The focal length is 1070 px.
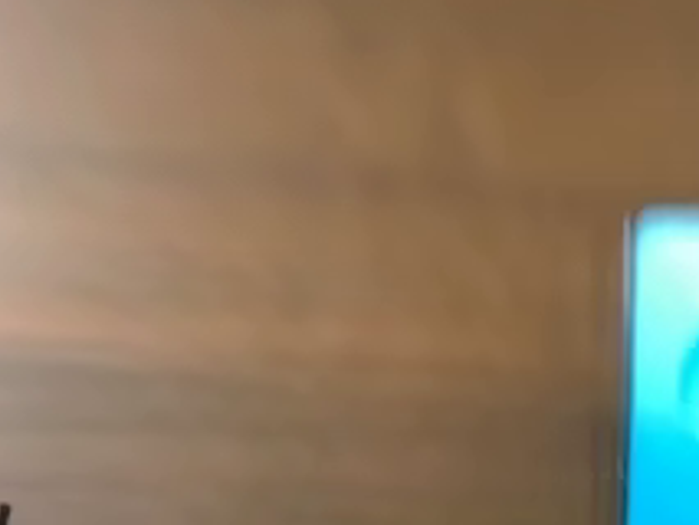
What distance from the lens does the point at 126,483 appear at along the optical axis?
0.971 ft

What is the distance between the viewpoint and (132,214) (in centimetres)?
29.6

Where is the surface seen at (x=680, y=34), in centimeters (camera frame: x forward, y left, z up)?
(29.4, -9.6, 6.6)

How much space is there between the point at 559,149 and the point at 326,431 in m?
0.100

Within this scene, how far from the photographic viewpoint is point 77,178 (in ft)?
0.973

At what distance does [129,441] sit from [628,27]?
0.177 m

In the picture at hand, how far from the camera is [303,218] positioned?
0.296 metres

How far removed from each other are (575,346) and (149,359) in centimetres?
11.5

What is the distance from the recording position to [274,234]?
0.970 ft

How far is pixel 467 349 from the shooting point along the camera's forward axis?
29.5cm

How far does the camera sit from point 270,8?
29.6 cm

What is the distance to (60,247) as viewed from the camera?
29.7 centimetres

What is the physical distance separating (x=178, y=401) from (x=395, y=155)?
0.286ft

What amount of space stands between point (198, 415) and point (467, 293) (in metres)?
0.078

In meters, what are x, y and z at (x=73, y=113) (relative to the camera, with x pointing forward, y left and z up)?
(0.297, 0.071, 0.040)

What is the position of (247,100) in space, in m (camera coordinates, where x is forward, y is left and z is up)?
(0.296, 0.026, 0.044)

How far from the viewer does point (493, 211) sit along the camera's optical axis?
29.5 centimetres

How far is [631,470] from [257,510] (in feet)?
0.333
